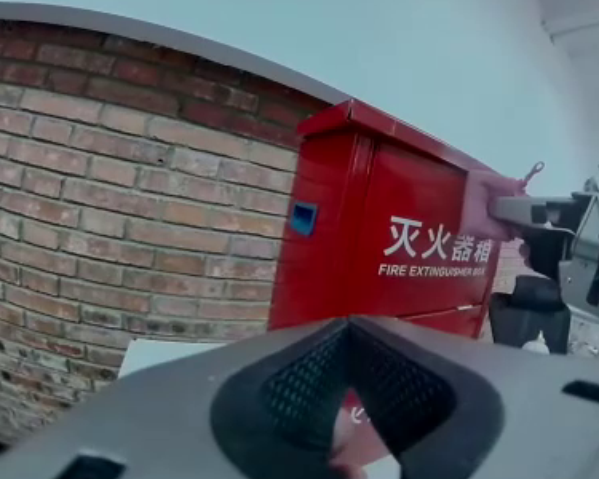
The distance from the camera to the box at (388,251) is 24.6 centimeters.
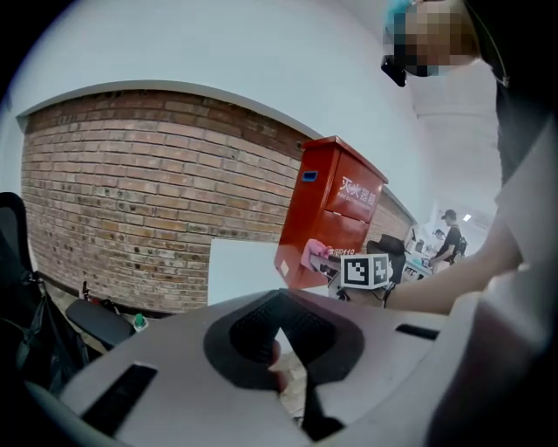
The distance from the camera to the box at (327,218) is 40.4 centimeters.
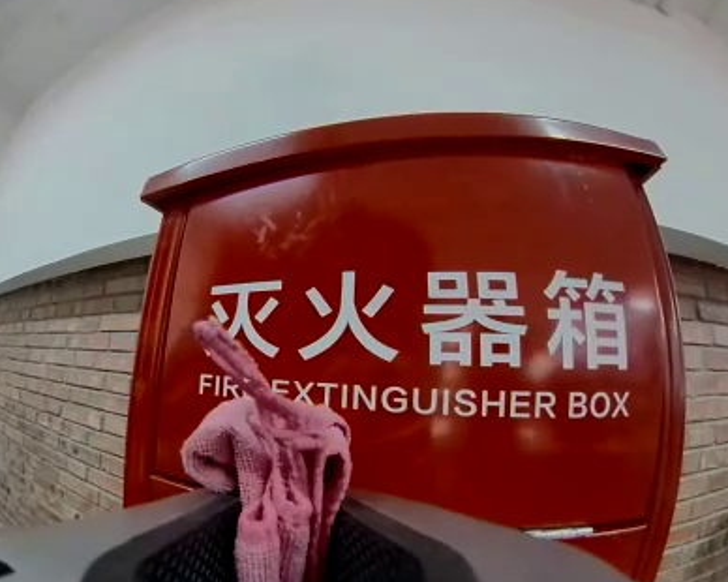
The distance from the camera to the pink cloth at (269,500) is 6.6 centimeters.
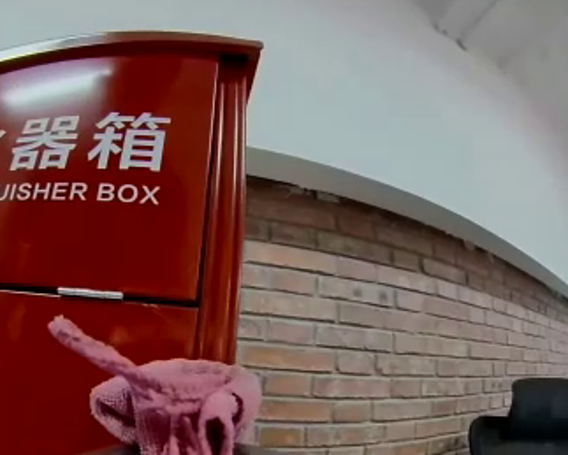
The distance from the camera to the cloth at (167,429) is 6.1 centimeters.
